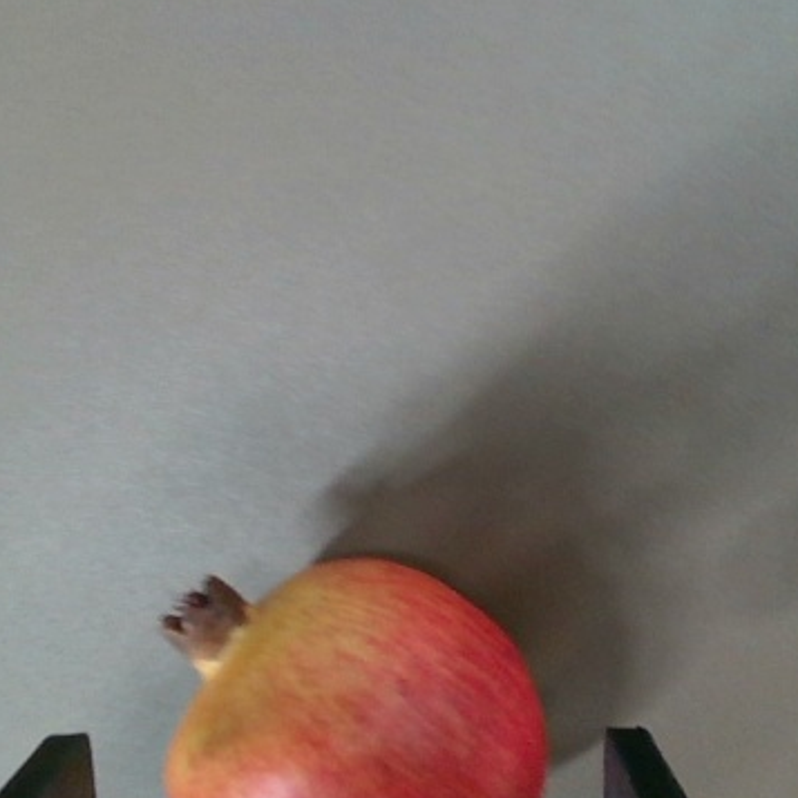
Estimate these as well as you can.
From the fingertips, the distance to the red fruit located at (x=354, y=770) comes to 1.8 centimeters.
